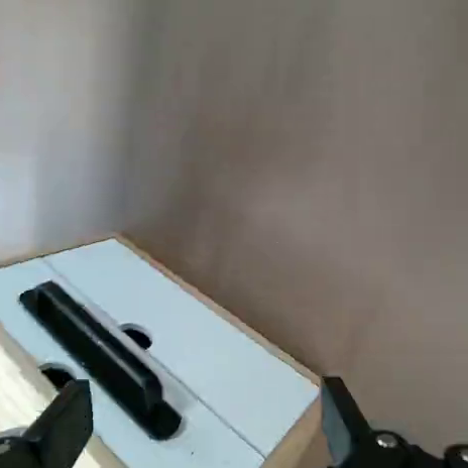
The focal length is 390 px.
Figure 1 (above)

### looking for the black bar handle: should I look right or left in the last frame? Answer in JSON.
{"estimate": "left"}

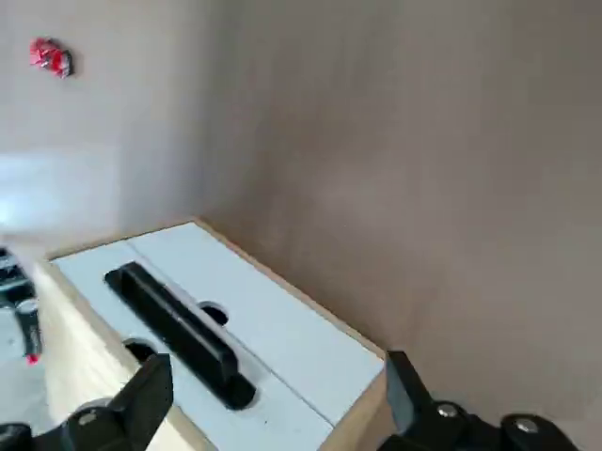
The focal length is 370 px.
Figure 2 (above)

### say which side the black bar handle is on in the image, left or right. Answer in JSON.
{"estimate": "left"}

